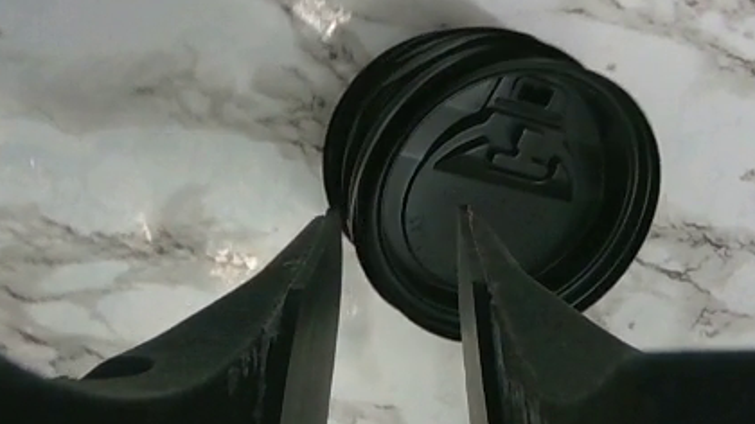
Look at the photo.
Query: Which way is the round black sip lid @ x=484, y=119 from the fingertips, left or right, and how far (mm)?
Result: About 23 mm to the right.
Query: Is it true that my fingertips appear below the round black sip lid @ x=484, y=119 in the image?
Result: Yep.
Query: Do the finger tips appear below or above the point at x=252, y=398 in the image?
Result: In the image, the finger tips are above the point at x=252, y=398.
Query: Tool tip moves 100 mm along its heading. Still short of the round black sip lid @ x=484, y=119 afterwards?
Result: nope
